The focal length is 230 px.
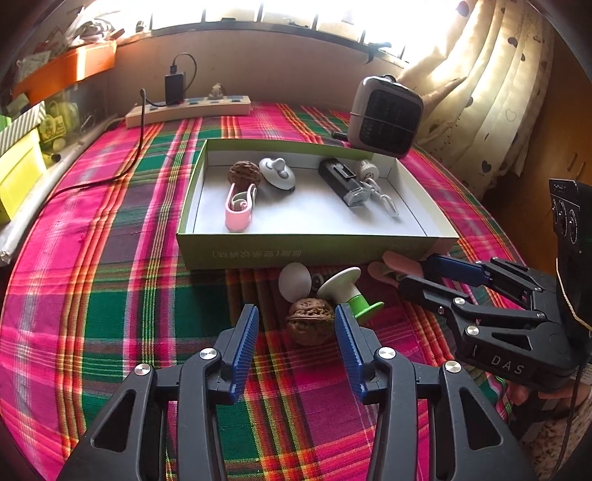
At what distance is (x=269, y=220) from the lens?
0.639 feet

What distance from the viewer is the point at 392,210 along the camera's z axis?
0.239 metres

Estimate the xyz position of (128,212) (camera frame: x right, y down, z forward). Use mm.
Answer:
(-160, -38, 174)

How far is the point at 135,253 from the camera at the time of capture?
0.490ft

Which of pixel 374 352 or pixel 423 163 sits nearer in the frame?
pixel 374 352

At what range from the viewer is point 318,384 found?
0.388 feet

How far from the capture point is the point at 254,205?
0.194 m

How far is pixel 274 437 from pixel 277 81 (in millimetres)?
647

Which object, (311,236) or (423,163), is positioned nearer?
(311,236)

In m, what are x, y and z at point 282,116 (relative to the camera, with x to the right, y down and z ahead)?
(-0.028, -0.273, 0.402)

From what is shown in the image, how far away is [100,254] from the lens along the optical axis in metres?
0.139

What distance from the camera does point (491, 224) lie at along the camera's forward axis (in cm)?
31.3

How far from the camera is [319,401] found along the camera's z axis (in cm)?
11.2

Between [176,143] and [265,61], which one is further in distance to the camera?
[265,61]

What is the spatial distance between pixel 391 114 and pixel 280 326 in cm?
34.0

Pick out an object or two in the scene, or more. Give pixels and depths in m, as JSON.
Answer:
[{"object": "pink-and-green plaid tablecloth", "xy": [111, 296], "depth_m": 0.122}, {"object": "white egg-shaped ball", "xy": [294, 282], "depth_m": 0.137}, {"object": "brown wrinkled walnut", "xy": [310, 321], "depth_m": 0.121}]

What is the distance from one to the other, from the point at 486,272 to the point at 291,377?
0.545 ft

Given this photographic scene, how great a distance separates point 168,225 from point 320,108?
529 millimetres
